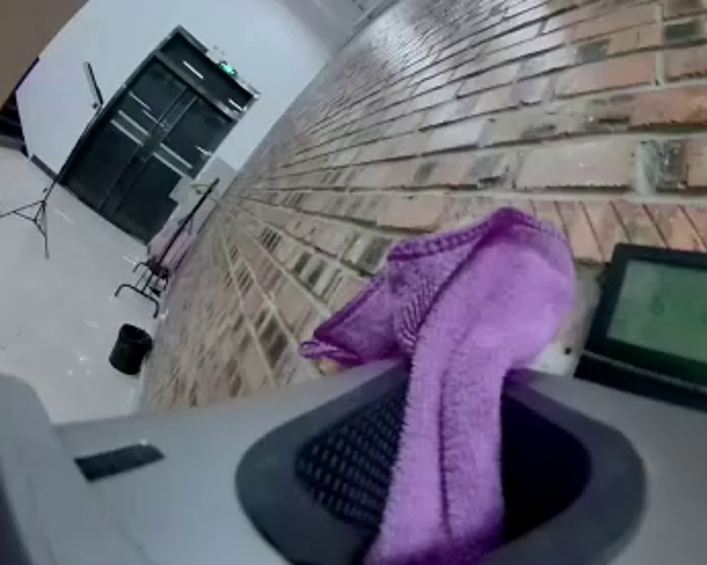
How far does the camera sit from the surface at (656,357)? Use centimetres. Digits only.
10.5
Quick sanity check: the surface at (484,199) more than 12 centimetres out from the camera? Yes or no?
Yes.
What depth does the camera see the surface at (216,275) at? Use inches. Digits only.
50.7
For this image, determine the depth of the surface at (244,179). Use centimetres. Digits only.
269.9
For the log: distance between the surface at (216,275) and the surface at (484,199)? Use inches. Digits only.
48.4
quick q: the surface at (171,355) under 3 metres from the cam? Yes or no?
Yes.
